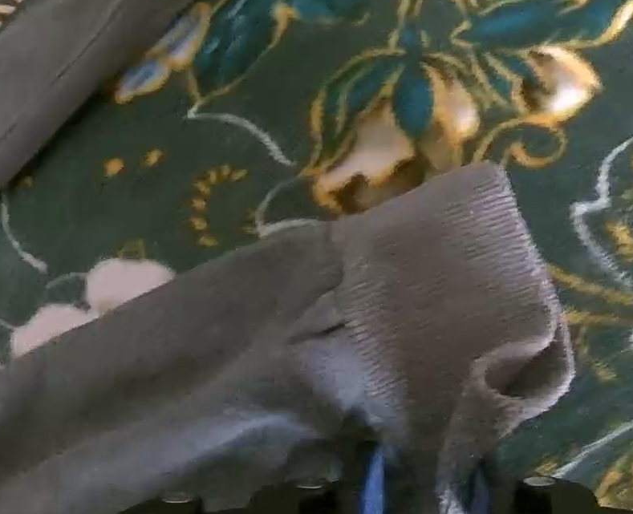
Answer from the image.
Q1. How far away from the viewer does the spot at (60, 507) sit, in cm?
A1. Close to 15.7 centimeters.

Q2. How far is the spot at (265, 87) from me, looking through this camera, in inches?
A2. The spot at (265, 87) sits about 9.0 inches away.

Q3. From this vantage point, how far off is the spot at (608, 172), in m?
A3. I'd say 0.175 meters.

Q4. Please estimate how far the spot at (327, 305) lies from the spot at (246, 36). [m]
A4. approx 0.146 meters

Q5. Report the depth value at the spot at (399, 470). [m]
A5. The spot at (399, 470) sits about 0.129 meters away.

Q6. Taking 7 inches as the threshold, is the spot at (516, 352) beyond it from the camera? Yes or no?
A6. no

